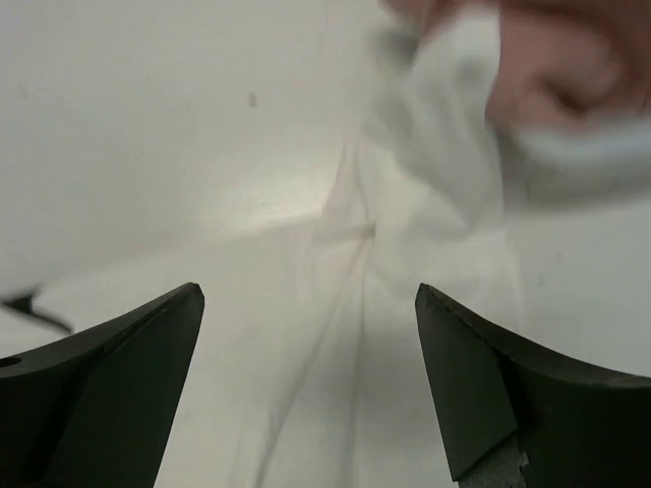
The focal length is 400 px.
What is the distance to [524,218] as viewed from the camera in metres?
0.301

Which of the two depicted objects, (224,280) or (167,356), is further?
(224,280)

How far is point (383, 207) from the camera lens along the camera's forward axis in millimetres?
311

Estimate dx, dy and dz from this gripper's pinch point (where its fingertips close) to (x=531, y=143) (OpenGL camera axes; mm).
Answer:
(113, 72, -55)

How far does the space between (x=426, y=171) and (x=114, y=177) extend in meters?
0.257

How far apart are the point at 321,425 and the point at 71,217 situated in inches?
10.60

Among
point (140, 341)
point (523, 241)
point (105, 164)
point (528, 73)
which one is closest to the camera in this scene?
point (140, 341)

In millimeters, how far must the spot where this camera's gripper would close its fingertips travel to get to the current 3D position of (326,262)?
164

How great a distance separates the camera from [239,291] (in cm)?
31.8

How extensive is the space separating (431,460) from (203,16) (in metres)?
0.401

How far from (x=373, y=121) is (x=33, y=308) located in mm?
322

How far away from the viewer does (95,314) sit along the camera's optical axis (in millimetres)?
325

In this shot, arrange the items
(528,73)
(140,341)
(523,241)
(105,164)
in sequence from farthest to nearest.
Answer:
(105,164), (523,241), (528,73), (140,341)

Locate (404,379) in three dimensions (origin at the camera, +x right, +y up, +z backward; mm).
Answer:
(60, -99, -304)

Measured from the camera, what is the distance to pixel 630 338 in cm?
29.1

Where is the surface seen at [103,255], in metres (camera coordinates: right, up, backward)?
(-0.185, -0.005, -0.329)

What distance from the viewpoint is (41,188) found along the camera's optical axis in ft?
1.107

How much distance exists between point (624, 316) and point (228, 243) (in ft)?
1.003

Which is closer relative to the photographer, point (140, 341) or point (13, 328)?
point (140, 341)

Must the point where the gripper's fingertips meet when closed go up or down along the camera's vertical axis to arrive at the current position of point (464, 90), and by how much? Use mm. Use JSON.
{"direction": "up", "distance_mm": 101}

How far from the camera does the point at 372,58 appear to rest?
1.041 ft

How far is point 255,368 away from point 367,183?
17.0 centimetres

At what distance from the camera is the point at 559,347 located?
0.295m

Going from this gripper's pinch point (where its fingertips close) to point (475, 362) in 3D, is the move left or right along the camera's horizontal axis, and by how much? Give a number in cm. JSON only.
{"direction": "right", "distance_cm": 4.2}

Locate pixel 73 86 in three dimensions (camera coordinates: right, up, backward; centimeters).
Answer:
(-21.7, 14.1, -34.0)

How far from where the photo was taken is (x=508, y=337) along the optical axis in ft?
0.312
